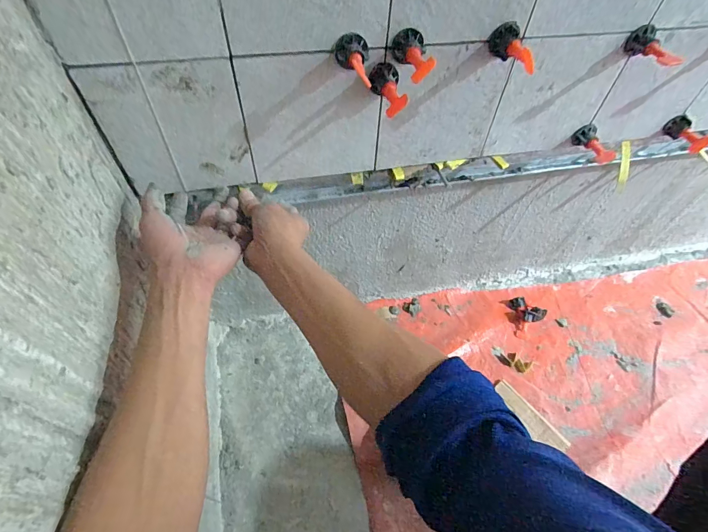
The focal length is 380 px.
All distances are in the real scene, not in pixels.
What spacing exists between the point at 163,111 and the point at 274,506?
576 mm

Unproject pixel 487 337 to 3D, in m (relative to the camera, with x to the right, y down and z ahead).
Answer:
(0.270, 0.144, 0.763)

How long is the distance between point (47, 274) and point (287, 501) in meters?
0.51

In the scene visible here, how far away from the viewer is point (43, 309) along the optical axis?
24.7 cm

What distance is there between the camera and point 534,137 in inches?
20.34

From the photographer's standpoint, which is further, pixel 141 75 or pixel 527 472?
pixel 141 75

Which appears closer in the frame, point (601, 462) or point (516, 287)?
point (601, 462)

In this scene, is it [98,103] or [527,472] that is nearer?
[527,472]

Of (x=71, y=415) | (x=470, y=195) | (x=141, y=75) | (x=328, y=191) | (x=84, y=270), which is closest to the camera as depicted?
(x=71, y=415)

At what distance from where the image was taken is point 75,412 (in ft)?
0.85

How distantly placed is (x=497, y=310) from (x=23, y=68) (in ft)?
2.64

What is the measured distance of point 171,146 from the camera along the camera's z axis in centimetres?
40.2

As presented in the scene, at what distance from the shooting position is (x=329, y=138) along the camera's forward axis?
1.450 ft

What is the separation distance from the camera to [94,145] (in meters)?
0.36

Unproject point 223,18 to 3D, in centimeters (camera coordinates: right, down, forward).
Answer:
(-11.3, -21.3, 32.5)

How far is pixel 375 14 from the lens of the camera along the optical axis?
1.144 feet

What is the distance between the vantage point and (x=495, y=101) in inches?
17.81

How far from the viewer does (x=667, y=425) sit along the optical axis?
0.67 metres

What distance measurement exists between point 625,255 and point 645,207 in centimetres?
17.2

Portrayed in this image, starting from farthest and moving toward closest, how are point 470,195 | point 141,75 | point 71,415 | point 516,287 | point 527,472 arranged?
point 516,287
point 470,195
point 141,75
point 71,415
point 527,472

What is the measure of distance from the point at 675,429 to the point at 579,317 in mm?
242

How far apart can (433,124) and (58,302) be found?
0.41m

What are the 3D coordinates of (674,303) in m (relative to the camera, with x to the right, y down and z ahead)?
(0.710, 0.083, 0.834)
